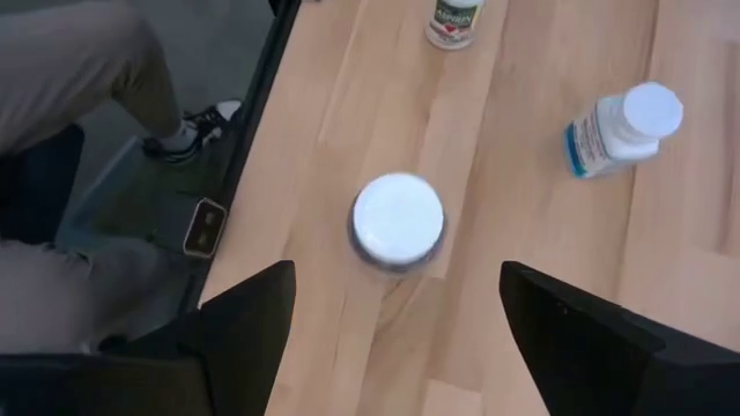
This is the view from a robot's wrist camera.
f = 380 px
Prompt: the blue-labelled bottle @ 612,127, width
Answer in m.
Response: 0.051 m

Prompt: Report the point-to-point distance between the upright white-capped bottle @ 397,220 and the blue-labelled bottle @ 612,127. Answer in m.
Response: 0.178 m

Prompt: Find the distance between the blue-labelled bottle @ 612,127 and the camera. Answer in m.
Response: 0.261 m

